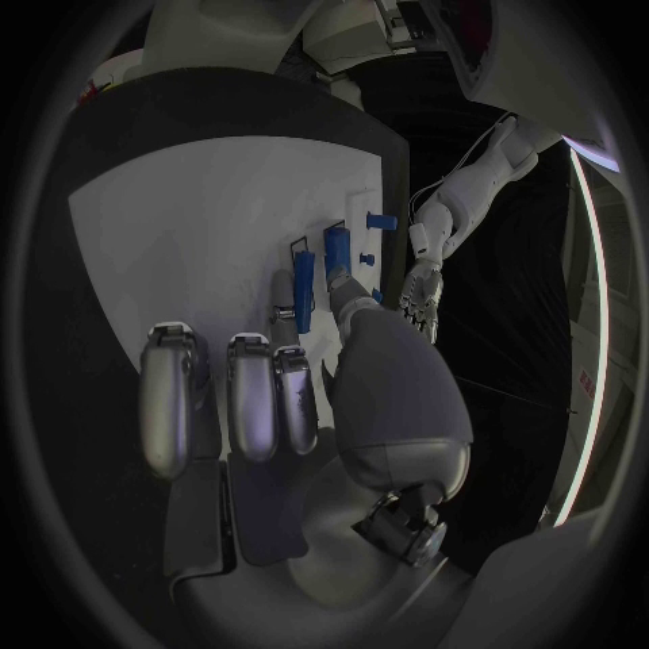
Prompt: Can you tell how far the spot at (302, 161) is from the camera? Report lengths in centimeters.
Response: Estimated at 13.2 cm.

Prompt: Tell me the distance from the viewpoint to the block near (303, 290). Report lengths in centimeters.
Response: 13.5 cm from the camera.

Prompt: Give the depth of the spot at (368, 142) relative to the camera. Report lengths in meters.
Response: It's about 0.223 m away.

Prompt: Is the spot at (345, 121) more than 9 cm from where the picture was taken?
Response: yes

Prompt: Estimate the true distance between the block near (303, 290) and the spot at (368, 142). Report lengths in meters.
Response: ~0.239 m

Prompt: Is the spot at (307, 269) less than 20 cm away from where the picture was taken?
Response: yes

